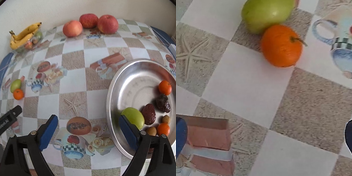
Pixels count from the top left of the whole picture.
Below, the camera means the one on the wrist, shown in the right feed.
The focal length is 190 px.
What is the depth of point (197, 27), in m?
0.184
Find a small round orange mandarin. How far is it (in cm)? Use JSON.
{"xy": [281, 45], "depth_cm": 14.5}
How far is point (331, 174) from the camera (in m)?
0.134
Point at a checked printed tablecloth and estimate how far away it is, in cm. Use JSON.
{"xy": [230, 92], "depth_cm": 16.1}
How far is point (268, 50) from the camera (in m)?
0.148
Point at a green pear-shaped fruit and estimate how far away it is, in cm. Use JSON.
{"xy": [268, 10], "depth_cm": 15.2}
